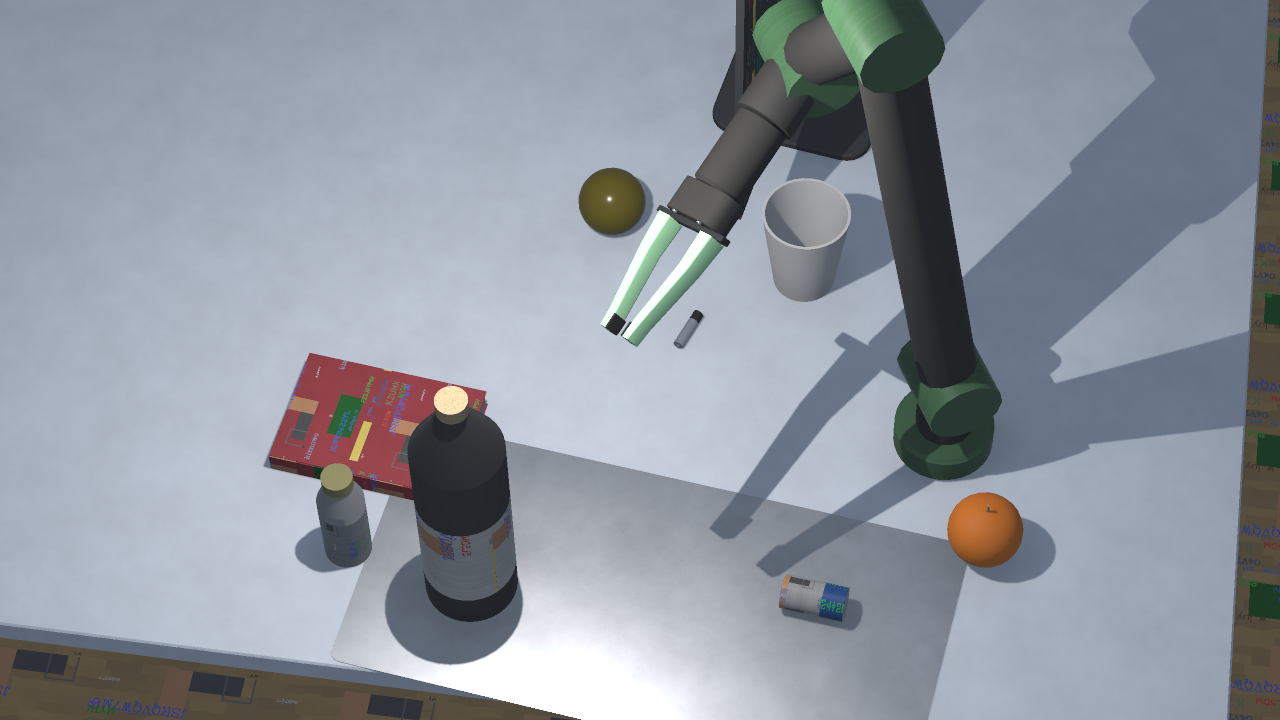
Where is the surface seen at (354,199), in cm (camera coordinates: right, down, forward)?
(-29.5, -16.6, 335.5)

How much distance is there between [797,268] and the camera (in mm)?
3213

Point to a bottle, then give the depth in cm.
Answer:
(343, 517), 303.1 cm

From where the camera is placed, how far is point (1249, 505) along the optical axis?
12.719 ft

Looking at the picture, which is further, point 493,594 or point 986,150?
point 986,150

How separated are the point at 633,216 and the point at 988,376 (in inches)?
17.01

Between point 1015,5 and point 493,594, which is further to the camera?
point 1015,5

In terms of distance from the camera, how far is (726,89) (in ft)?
11.211

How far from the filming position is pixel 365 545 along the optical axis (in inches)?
121.64

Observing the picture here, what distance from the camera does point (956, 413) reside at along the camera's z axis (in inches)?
120.57

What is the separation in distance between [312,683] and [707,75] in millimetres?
872

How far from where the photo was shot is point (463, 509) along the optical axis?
290.3cm

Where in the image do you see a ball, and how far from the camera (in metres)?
[612,201], 3.271 metres

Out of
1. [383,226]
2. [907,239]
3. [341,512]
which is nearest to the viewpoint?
[907,239]

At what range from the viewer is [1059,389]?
126.29 inches

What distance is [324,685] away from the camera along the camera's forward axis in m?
3.758

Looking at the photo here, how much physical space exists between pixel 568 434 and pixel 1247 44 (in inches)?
34.10

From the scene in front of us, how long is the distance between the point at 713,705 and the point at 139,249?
0.787 metres

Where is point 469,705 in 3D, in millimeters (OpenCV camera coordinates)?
(-196, 398, 3741)
